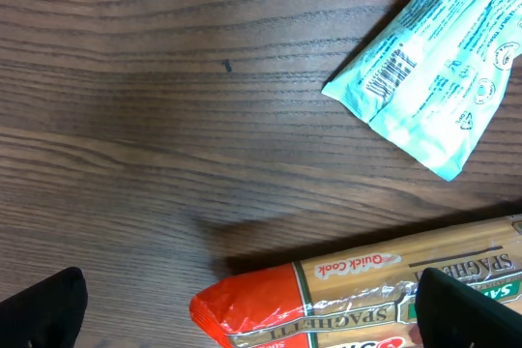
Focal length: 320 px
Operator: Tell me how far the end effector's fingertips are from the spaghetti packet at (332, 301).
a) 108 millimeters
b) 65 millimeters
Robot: a)
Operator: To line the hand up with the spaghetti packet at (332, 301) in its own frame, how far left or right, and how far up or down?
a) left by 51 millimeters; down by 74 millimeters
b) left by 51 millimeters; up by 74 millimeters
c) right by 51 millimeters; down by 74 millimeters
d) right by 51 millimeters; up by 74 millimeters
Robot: c)
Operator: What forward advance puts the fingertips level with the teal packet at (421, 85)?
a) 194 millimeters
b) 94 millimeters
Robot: b)
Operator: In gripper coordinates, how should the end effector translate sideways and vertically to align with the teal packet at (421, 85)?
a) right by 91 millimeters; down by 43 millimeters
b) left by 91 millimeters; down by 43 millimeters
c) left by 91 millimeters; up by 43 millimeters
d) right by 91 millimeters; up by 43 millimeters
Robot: d)
